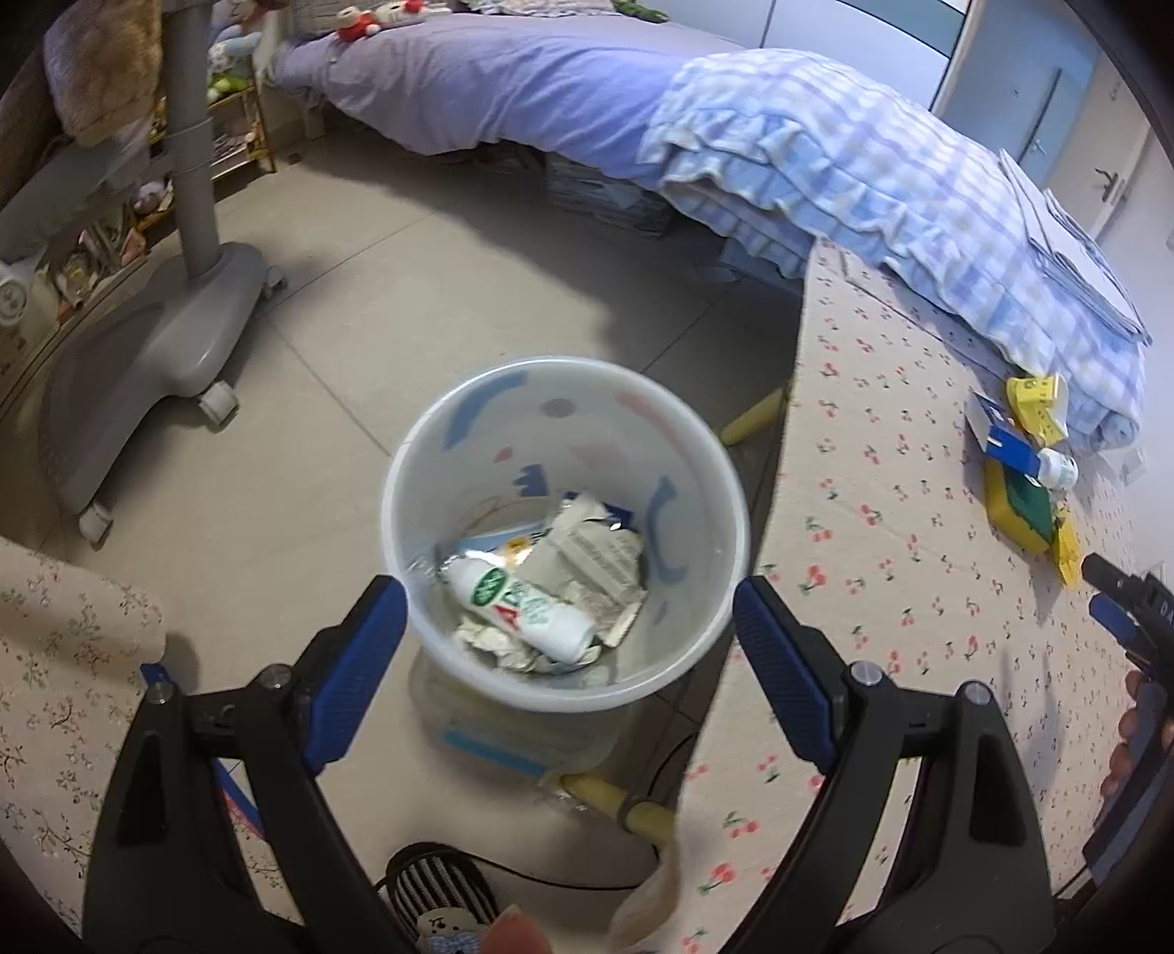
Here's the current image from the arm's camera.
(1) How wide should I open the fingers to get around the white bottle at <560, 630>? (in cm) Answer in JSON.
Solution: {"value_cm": 3.6}
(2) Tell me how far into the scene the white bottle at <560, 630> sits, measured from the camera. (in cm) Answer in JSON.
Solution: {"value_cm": 26.9}
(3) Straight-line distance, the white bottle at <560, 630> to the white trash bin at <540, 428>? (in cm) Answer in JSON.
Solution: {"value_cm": 13.2}
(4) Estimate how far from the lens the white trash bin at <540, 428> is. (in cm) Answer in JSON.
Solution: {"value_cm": 30.0}
